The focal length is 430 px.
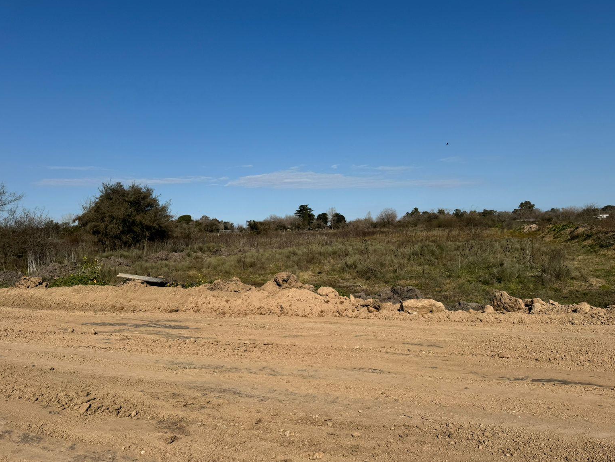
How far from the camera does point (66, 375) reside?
6215 millimetres

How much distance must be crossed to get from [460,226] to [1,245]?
4145 centimetres

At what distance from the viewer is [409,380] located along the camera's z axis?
5.81 m

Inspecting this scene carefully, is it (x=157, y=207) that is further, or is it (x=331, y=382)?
(x=157, y=207)

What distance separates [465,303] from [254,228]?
144 ft

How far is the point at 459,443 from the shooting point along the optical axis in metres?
4.19

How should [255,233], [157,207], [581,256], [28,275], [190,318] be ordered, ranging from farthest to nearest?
1. [255,233]
2. [157,207]
3. [581,256]
4. [28,275]
5. [190,318]

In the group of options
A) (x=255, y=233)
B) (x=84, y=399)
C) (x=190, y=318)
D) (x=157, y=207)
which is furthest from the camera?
(x=255, y=233)

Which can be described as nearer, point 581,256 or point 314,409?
point 314,409

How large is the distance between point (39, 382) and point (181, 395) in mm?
2215

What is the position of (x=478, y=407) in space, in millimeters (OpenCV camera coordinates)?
(1977, 2034, 4937)

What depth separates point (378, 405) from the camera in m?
5.06

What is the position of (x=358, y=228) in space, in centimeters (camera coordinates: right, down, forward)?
(630, -30, 5273)

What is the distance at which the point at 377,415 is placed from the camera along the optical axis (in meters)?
4.80

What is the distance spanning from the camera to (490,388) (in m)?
5.48

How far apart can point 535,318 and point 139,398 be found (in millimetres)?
7939

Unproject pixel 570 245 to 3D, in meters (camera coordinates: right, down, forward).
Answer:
(16.71, 0.91, 27.20)

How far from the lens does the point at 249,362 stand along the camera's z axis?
21.9 ft

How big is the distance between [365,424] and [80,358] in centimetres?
493

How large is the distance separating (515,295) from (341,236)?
87.2ft

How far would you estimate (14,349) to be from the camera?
7614mm

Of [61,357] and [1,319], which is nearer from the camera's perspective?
[61,357]

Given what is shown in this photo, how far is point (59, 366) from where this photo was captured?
6.60 meters
